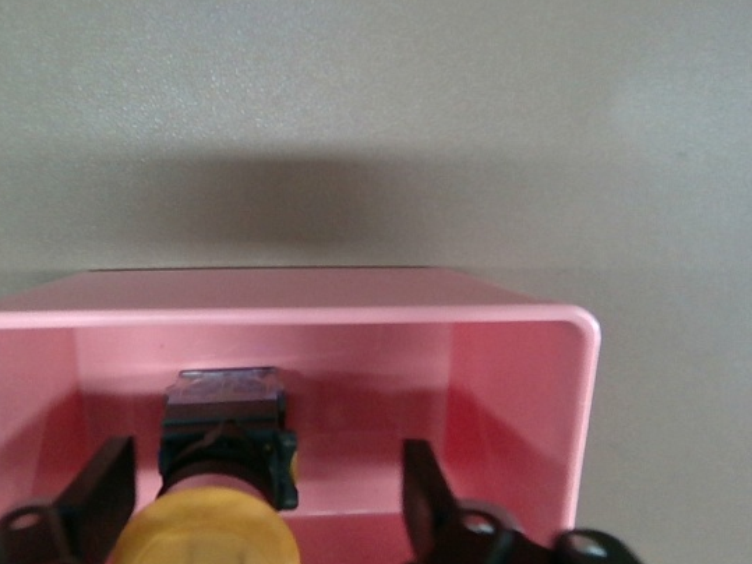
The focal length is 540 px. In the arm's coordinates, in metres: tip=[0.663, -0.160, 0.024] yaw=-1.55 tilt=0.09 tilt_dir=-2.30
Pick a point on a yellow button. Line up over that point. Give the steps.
Yellow button: at (205, 557)
Where the gripper would land: (273, 459)
Gap right in the picture ≈ -0.014 m
Gap up in the picture ≈ 0.012 m (measured parallel to the ground, though from here the point appears below the landing spot)
Picture right, in the arm's axes = (cos(yaw), sin(yaw)) = (cos(-1.55), sin(-1.55)) = (0.021, -1.000)
Picture up, in the arm's axes = (-sin(yaw), cos(yaw)) = (1.000, 0.021)
Move = gap right × picture right + gap up × picture up = -0.014 × (0.021, -1.000) + 0.012 × (1.000, 0.021) = (0.012, 0.014) m
New position = tip + move = (0.663, -0.160) + (0.012, 0.014) = (0.675, -0.146) m
Distance to move = √(0.012² + 0.014²) = 0.018 m
Lined up to begin with (within 0.02 m)? 0.018 < 0.02, so yes
